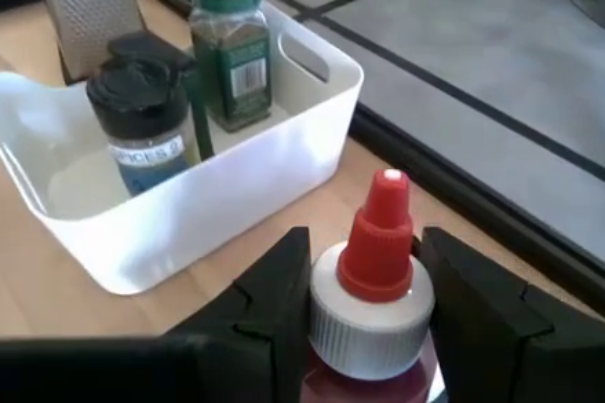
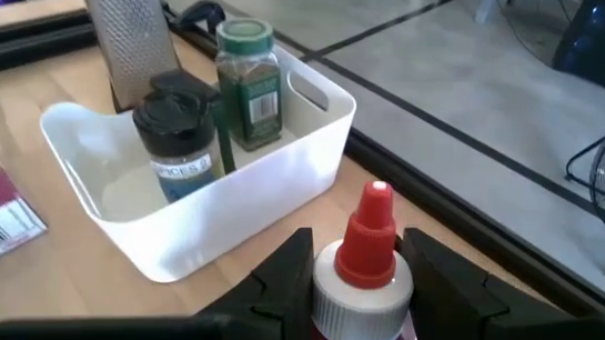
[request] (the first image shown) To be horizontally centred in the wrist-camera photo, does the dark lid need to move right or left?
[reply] Right
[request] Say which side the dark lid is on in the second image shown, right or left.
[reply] Left
